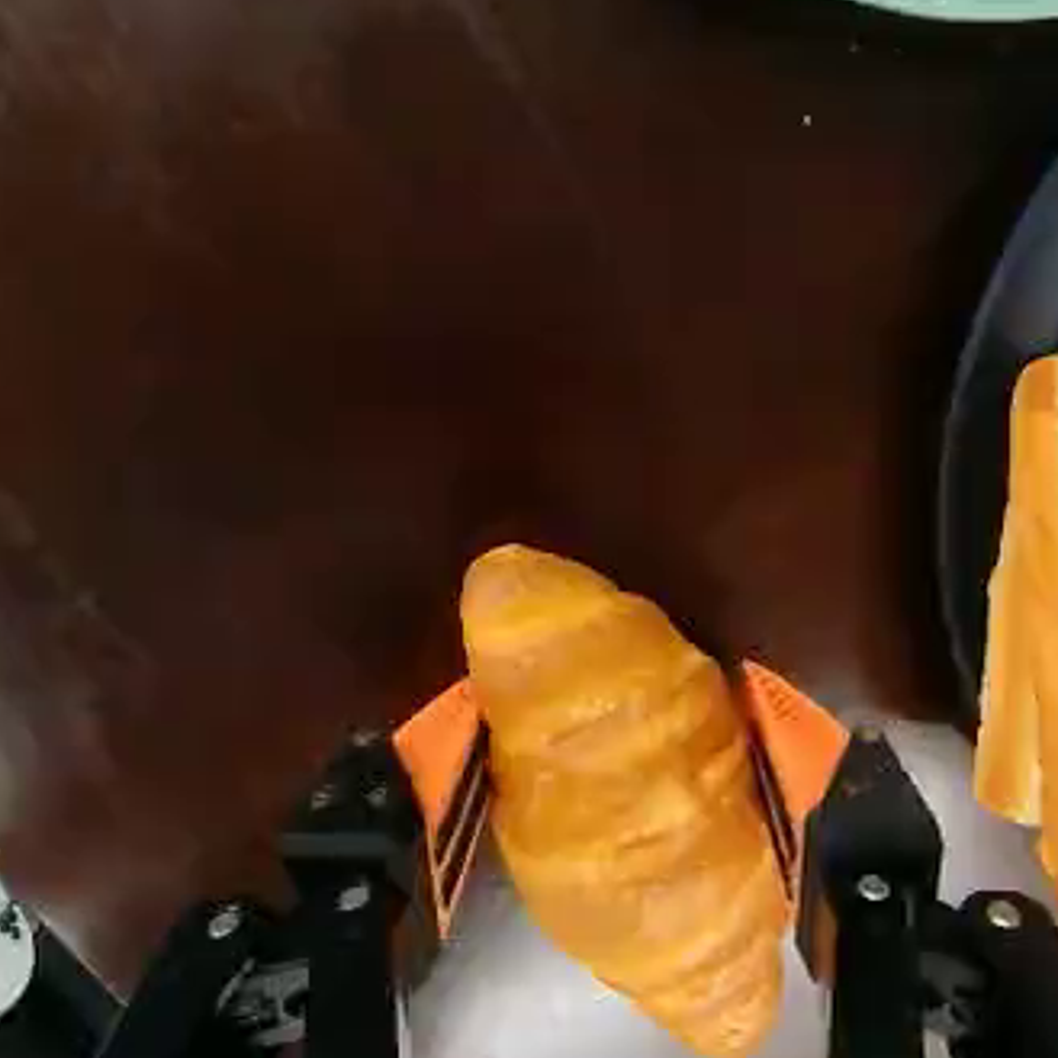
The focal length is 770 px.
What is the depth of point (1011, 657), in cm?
18.1
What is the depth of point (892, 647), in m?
0.207
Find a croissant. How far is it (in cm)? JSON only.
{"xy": [631, 828], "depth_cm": 15.8}
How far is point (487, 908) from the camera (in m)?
0.207
